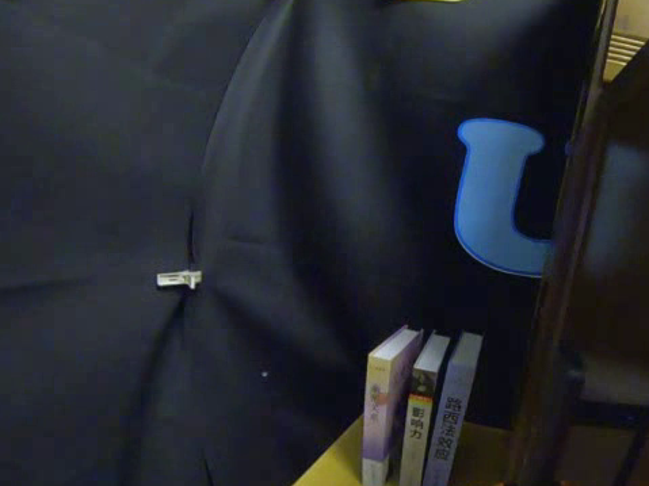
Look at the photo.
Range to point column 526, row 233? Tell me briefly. 73.4 cm from the camera.
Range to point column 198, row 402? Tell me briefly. 92.3 cm from the camera.
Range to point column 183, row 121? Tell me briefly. 77.9 cm from the camera.
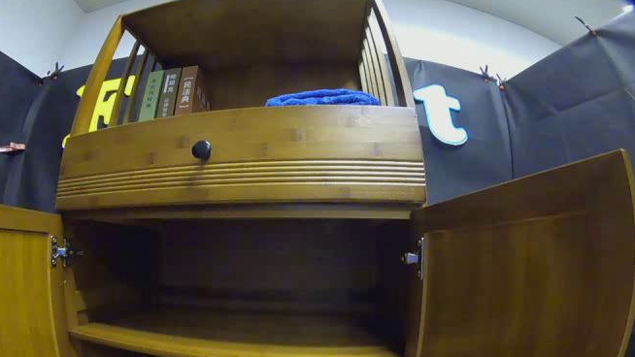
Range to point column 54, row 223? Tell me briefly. 34.0 cm from the camera.
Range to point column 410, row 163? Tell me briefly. 38.7 cm from the camera.
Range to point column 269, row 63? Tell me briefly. 87.2 cm from the camera.
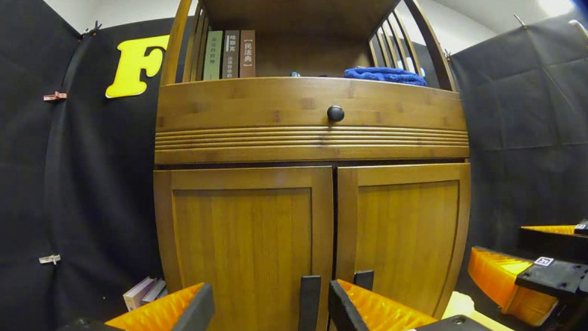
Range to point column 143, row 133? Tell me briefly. 75.7 cm from the camera.
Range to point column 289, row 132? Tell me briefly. 37.1 cm from the camera.
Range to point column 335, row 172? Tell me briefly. 38.0 cm from the camera.
